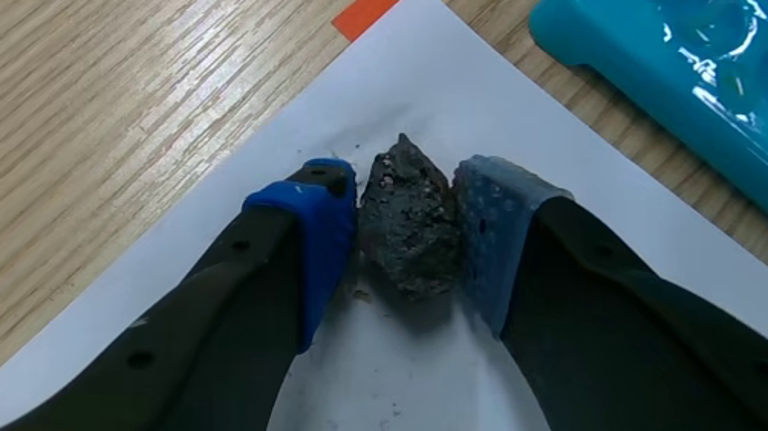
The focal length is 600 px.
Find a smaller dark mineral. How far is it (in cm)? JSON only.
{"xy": [407, 216], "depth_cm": 12.1}
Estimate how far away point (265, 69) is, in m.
0.13
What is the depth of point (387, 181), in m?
0.13
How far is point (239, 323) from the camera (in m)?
0.09
